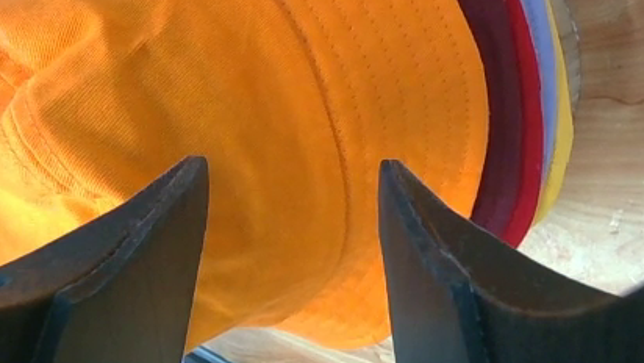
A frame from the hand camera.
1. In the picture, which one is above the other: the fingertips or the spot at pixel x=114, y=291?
The fingertips
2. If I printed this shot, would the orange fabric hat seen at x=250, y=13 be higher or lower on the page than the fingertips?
Higher
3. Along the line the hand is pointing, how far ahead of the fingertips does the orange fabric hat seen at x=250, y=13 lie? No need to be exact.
About 6 cm
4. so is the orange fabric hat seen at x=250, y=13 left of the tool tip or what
Yep
